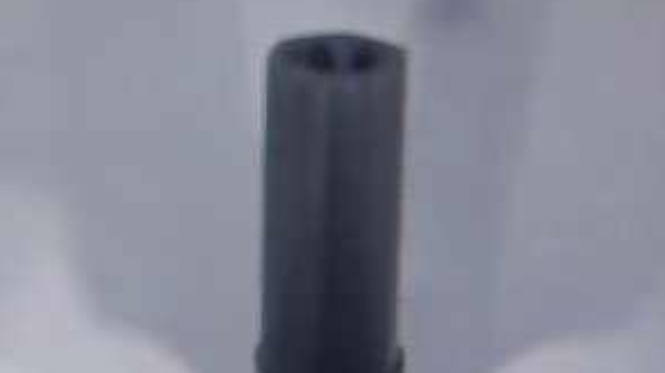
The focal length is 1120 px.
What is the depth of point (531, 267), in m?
0.126
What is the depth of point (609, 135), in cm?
11.9
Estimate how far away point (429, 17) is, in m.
0.114
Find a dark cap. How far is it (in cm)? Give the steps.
Position in the image: (326, 233)
Edges: (265, 225), (399, 227)
Span in the image = sqrt((399 - 265)**2 + (227 - 225)**2) = 134 px
Real span ~ 1.2 cm
Depth = focal length * real span / span in the image = 1120 * 1.2 / 134 = 10.0 cm
